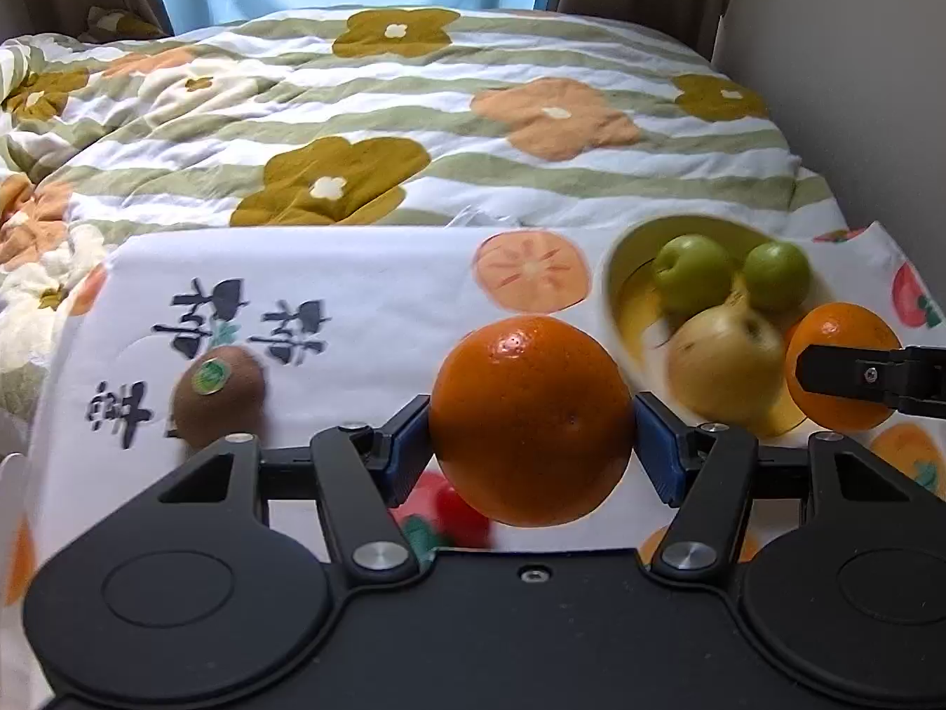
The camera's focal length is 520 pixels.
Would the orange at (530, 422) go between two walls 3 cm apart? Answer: nope
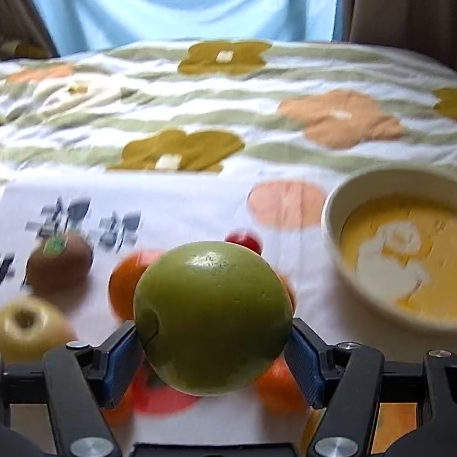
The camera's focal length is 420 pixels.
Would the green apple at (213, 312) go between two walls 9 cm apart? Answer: yep
